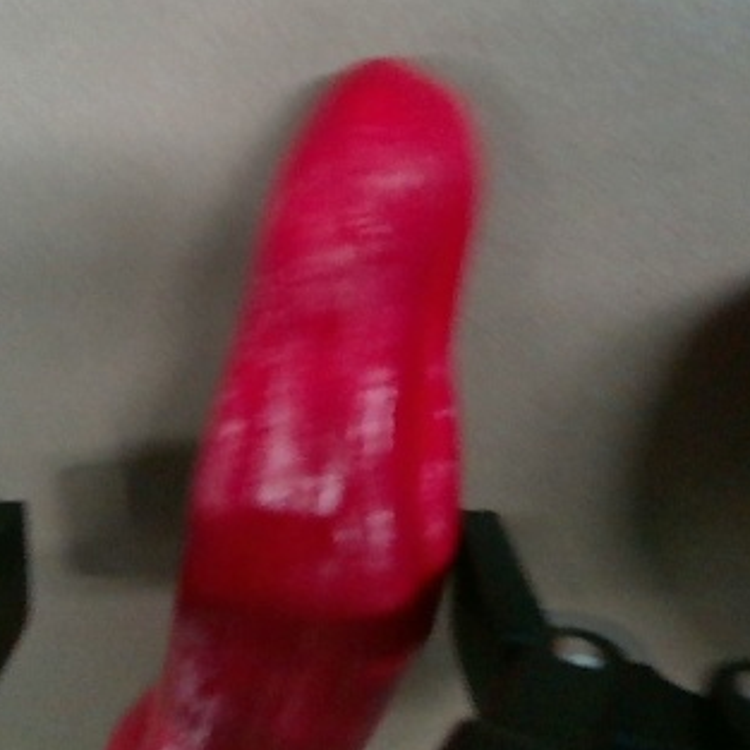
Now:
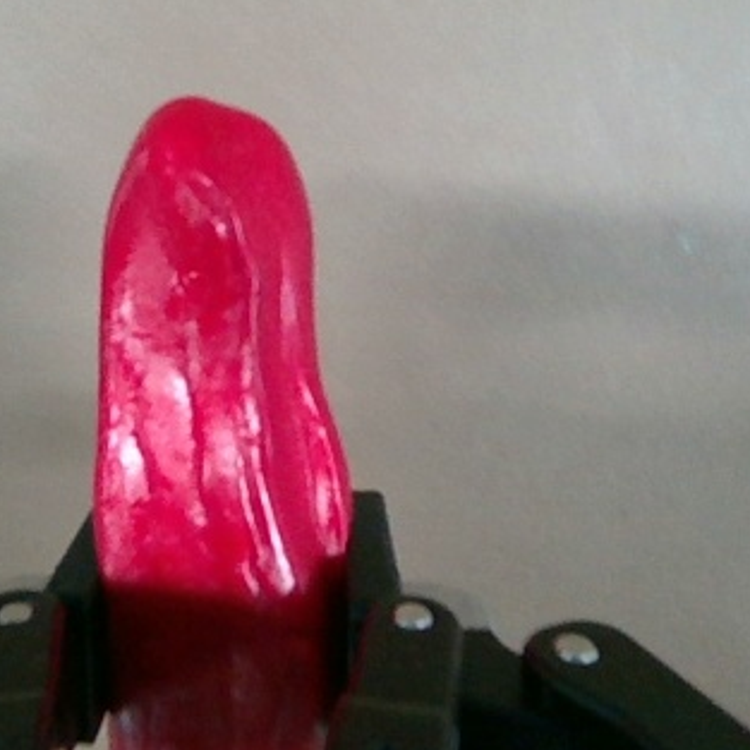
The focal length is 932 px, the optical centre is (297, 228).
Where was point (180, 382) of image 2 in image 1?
moved
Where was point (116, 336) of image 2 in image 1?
moved
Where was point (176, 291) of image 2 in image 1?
moved
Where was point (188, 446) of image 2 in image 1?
moved
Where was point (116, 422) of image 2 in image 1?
moved
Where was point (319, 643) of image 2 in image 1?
moved
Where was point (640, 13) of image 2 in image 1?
out of view
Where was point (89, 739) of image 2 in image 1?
on the gripper
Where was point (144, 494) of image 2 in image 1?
moved
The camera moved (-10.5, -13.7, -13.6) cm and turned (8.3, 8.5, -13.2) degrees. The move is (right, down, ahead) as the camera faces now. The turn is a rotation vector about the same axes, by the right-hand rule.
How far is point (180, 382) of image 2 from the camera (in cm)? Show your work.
In image 1: it moved, so can't triangulate
Depth ≈ 12.4 cm
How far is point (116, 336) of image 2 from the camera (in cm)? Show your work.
In image 1: it moved, so can't triangulate
Depth ≈ 12.7 cm
